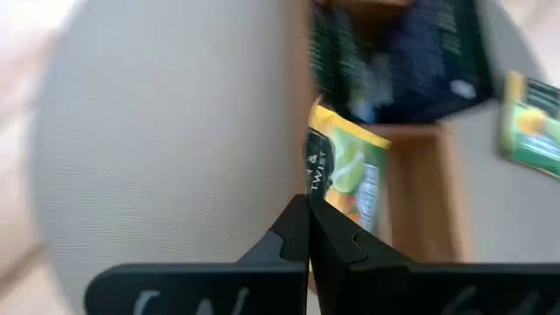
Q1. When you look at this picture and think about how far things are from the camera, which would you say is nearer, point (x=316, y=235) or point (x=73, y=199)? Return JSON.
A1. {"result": "point (x=316, y=235)"}

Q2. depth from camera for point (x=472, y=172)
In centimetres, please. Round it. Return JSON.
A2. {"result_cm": 21}

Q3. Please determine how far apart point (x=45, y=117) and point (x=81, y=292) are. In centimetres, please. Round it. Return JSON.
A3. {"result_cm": 10}

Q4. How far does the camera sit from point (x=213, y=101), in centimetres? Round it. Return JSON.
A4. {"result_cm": 18}

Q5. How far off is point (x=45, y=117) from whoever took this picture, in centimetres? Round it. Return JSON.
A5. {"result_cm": 16}

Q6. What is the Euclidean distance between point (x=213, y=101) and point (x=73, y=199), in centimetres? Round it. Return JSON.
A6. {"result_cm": 9}

